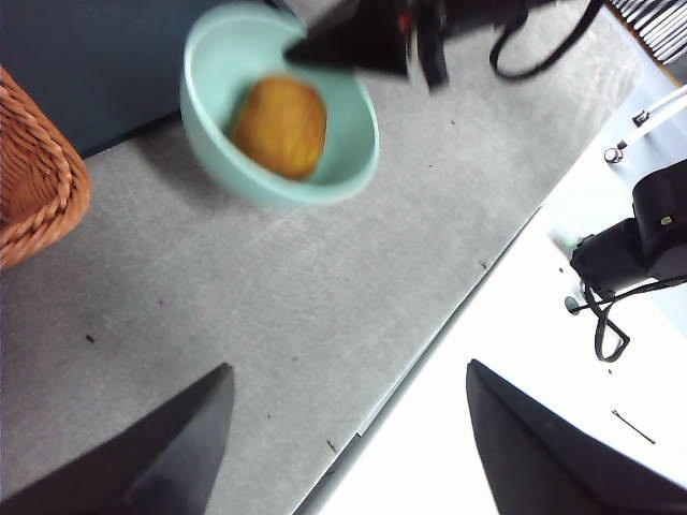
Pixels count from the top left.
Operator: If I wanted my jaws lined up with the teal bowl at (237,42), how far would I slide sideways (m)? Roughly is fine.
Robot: 0.07 meters left, roughly.
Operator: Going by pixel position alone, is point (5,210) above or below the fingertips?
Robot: In the frame, point (5,210) is above the fingertips.
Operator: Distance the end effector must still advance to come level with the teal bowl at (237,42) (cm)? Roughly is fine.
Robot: 24 centimeters forward.
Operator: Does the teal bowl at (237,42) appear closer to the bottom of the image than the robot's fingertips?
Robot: No.
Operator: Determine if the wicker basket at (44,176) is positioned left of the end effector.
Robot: Yes
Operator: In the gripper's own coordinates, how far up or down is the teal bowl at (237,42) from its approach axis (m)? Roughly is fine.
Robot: Move the gripper 0.09 meters up.
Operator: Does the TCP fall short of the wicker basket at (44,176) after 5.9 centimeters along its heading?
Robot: Yes
